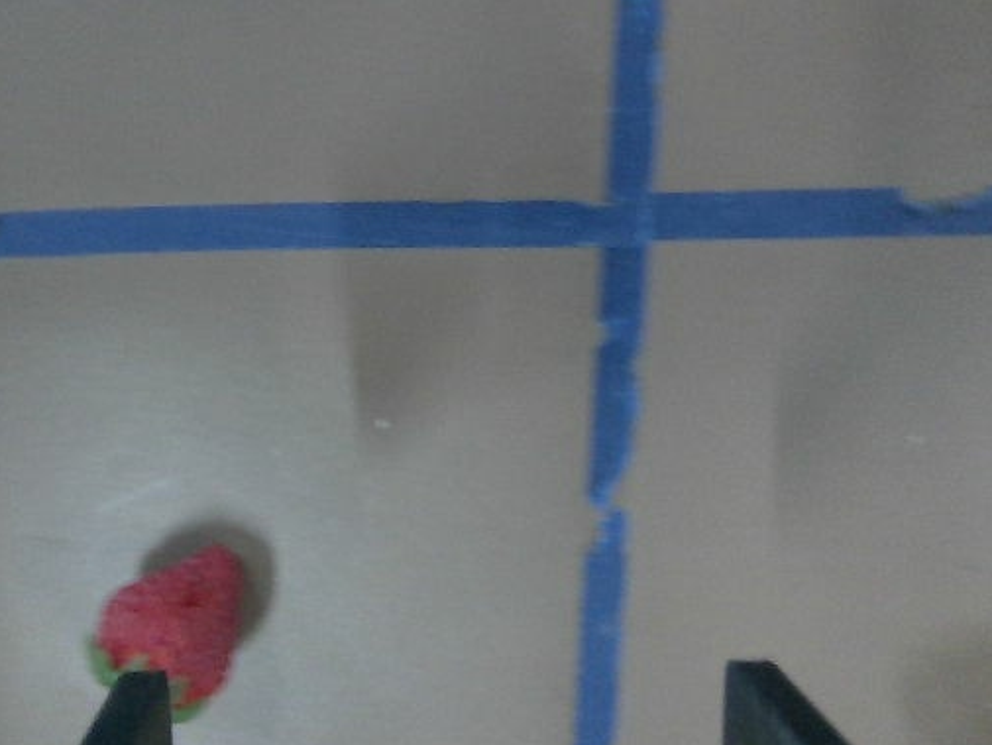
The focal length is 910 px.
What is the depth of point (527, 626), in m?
0.206
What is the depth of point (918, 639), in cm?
19.9
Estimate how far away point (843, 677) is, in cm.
20.2
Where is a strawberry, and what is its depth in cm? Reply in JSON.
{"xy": [169, 622], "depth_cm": 19.1}
